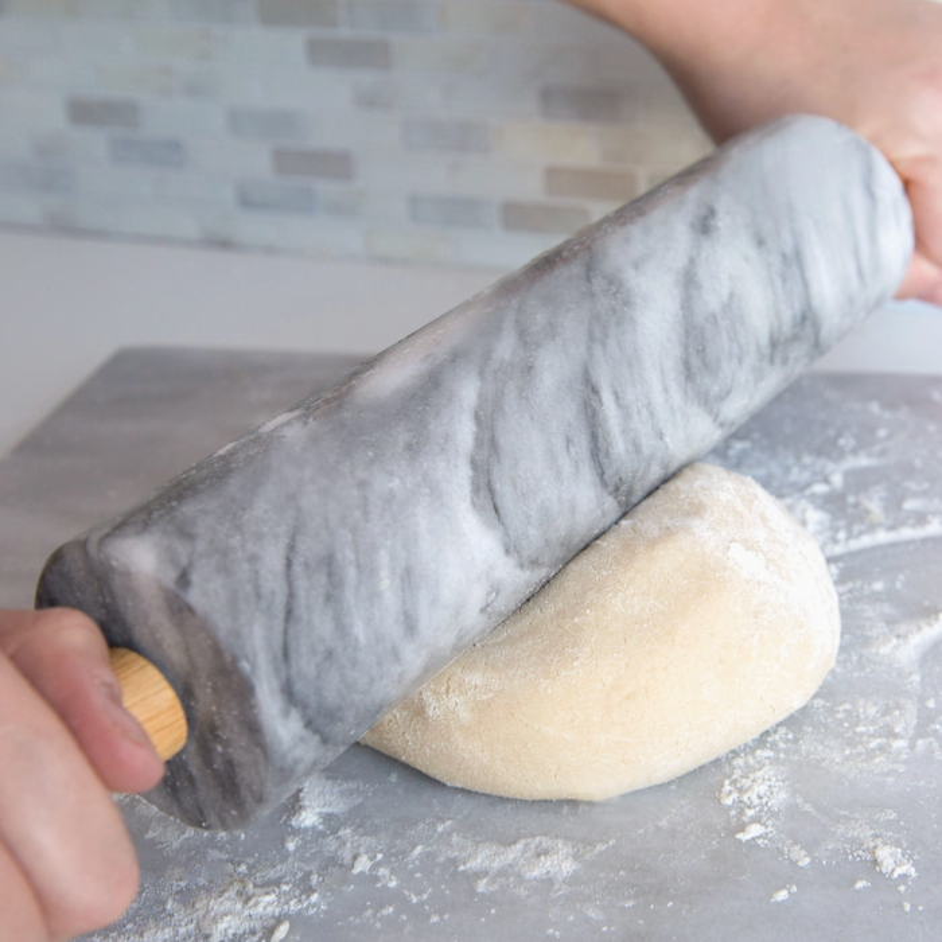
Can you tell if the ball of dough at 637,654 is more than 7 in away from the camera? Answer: Yes
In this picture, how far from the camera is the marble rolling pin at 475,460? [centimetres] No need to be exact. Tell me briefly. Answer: In camera coordinates, the marble rolling pin at 475,460 has a depth of 39 cm.
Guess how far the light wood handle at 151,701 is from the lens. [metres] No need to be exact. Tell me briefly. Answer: From the lens, the light wood handle at 151,701 is about 0.35 m away.
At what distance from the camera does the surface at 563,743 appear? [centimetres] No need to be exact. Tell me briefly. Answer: Looking through the camera, the surface at 563,743 is about 40 cm away.
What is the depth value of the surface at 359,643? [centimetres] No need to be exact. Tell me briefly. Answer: In camera coordinates, the surface at 359,643 has a depth of 36 cm.
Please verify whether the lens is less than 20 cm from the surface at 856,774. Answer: No
